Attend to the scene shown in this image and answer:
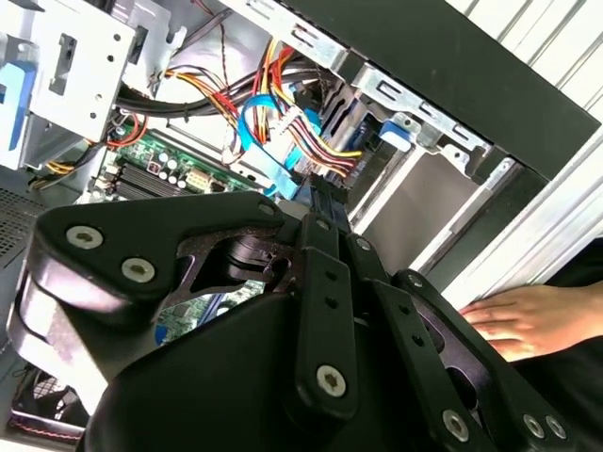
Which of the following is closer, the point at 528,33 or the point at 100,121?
the point at 100,121

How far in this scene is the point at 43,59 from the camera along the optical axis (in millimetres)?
173

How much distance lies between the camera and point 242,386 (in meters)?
0.06

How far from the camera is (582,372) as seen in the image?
53.3 cm

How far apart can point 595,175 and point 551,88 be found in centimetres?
29.5

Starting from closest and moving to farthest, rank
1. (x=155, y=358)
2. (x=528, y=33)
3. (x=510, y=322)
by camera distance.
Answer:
(x=155, y=358), (x=528, y=33), (x=510, y=322)

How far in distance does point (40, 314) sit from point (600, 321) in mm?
568

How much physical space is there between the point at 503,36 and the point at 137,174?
1.173ft

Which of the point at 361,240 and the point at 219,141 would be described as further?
the point at 219,141

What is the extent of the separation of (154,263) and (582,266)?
0.58 meters

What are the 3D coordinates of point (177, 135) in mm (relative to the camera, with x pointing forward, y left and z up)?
(352, 116, 84)

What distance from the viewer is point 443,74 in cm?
17.3

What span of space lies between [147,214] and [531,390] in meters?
0.10

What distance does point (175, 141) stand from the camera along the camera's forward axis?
0.35m

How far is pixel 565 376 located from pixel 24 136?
69.8 centimetres

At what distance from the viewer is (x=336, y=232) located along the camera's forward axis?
12.6 centimetres

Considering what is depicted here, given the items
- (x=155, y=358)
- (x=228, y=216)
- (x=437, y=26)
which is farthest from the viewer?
(x=437, y=26)

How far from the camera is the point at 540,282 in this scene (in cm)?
47.2

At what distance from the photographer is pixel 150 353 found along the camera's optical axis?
0.206ft

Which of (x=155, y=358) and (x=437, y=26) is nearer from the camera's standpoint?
(x=155, y=358)

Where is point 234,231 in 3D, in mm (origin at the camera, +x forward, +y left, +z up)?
(100, 18, -2)

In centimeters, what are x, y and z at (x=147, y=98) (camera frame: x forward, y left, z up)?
(27.0, 11.1, 9.2)

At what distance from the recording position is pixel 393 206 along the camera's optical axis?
13.48 inches
